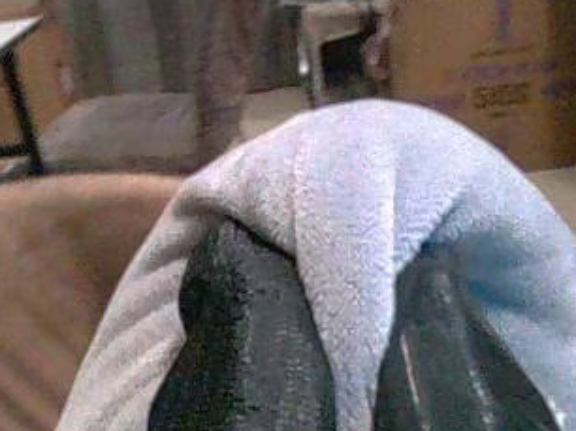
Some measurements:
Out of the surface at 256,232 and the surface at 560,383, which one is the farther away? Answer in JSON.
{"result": "surface at 560,383"}
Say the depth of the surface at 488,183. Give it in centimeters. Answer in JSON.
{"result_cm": 9.9}
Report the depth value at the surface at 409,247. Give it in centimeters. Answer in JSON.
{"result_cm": 8.0}
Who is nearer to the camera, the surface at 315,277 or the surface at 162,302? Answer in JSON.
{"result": "surface at 315,277"}
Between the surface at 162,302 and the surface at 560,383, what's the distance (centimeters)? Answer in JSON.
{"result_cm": 5.4}
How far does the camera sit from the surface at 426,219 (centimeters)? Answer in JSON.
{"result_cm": 8.4}
